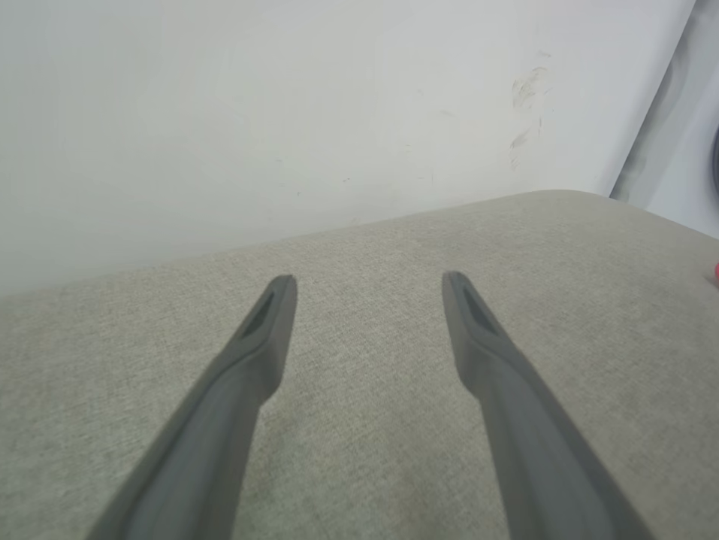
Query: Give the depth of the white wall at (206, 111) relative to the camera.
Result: Approximately 0.390 metres
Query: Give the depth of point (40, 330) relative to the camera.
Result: Approximately 0.204 metres
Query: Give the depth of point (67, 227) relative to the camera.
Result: Approximately 0.376 metres
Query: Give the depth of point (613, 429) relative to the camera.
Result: Approximately 0.162 metres
